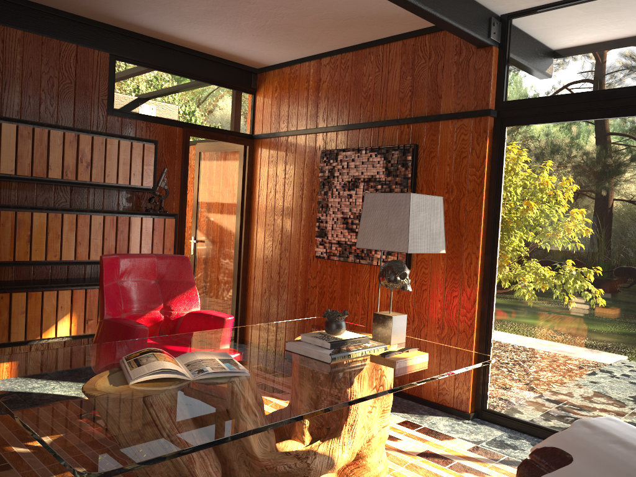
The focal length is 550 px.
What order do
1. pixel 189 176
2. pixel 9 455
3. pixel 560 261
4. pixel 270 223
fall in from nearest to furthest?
pixel 9 455 → pixel 560 261 → pixel 270 223 → pixel 189 176

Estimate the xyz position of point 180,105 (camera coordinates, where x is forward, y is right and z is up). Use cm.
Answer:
(460, -115, 111)

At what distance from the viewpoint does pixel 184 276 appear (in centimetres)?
334

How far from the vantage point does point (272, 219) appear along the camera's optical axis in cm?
493

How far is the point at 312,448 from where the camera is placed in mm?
2355

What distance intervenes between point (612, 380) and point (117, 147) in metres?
3.45

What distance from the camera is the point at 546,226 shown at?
3.27 metres

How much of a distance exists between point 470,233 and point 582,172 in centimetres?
74

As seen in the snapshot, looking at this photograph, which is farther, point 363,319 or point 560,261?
point 363,319

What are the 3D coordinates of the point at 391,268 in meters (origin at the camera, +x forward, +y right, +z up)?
(2.68, 0.36, -0.14)

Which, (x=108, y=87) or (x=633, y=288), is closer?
(x=633, y=288)

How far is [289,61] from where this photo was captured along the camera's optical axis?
4774 millimetres

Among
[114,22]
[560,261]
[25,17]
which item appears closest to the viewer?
[560,261]

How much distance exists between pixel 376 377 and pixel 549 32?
2.41 meters

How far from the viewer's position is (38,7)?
374 cm

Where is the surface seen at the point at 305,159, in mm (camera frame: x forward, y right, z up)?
(4635, -107, 666)

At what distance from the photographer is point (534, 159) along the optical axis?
3331mm

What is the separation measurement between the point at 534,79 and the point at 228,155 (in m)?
2.90

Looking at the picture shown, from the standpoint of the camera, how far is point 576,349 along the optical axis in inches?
124

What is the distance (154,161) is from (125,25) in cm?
103

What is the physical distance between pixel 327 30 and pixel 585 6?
1.67m

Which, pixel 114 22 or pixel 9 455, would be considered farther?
pixel 114 22

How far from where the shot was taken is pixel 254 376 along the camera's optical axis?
79.6 inches
